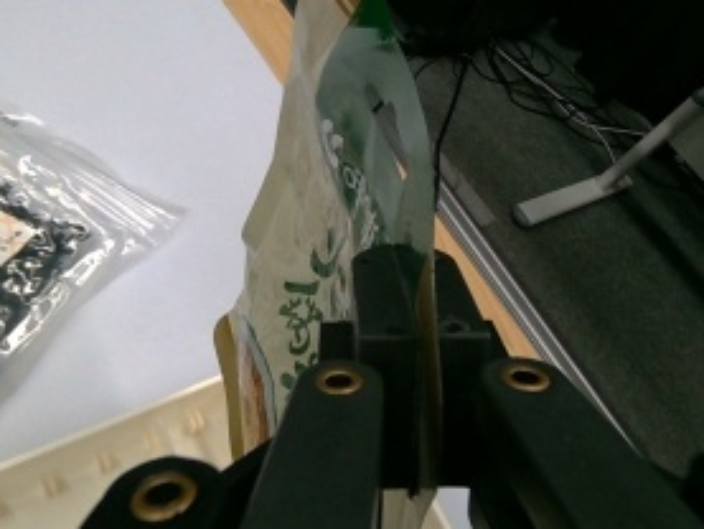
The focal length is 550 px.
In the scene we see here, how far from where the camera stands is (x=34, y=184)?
1.121 feet

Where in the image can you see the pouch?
(344, 202)

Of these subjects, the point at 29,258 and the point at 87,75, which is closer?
the point at 29,258

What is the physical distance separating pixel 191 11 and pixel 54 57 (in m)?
0.131

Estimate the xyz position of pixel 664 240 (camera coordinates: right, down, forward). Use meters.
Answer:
(0.967, -0.076, 1.700)

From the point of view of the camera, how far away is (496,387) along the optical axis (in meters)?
0.069

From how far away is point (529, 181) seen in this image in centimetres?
161.5

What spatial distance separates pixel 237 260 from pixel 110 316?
0.089 meters

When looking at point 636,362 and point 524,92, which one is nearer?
point 636,362

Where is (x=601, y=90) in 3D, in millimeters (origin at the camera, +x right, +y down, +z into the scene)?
(900, -631, 1973)

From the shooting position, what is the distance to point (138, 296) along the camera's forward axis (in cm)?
34.4

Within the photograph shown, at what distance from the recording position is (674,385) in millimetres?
1420

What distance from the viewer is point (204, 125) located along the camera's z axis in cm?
42.8

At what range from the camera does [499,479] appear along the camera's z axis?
0.069 m

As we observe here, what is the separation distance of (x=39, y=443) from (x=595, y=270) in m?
1.501

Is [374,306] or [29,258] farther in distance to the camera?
[29,258]

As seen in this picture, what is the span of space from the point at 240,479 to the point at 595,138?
201.9 cm

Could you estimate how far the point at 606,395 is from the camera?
133.0cm
